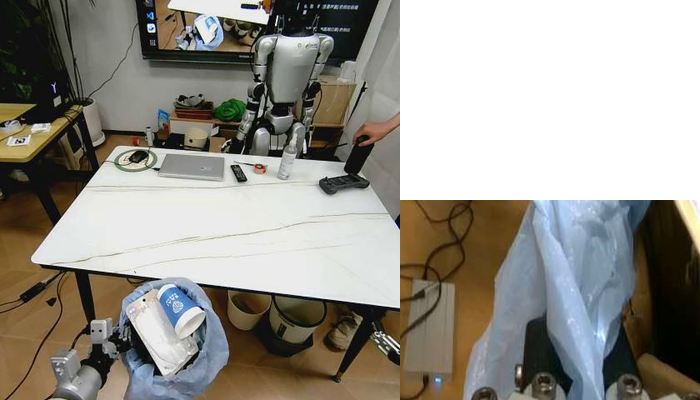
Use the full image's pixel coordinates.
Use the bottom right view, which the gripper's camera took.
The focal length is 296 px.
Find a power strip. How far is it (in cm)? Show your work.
Position in the image: (429, 332)
Edges: (409, 328), (453, 330)
Size in the image = √((453 − 409)² + (330 − 328)²) = 44 px
Real size ≈ 12.9 cm
Depth = focal length × real size ÷ size in the image = 296 × 12.9 ÷ 44 = 86.8 cm
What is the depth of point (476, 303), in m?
1.042
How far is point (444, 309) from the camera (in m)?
0.944
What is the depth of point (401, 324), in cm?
91.7
